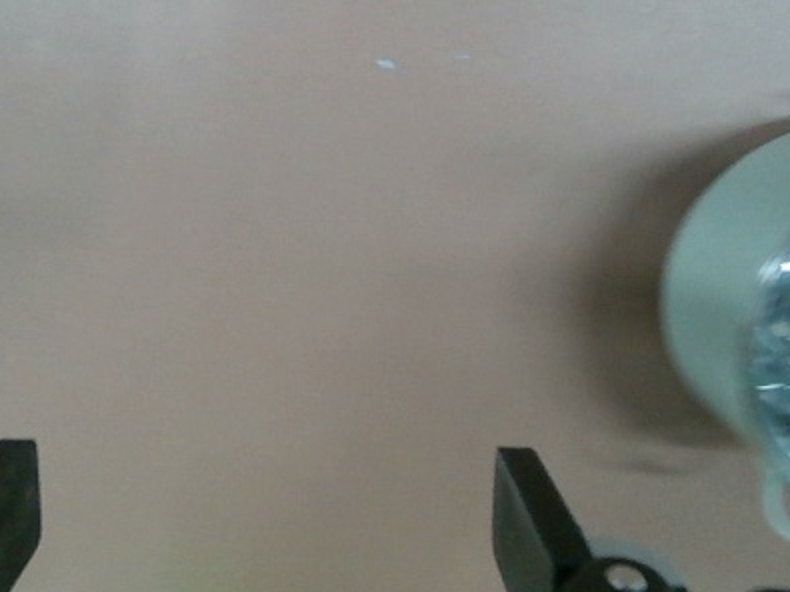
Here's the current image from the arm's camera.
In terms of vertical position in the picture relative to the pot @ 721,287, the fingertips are further down.
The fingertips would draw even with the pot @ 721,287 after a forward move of 33 cm.
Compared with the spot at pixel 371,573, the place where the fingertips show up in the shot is higher.
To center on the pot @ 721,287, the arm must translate right.
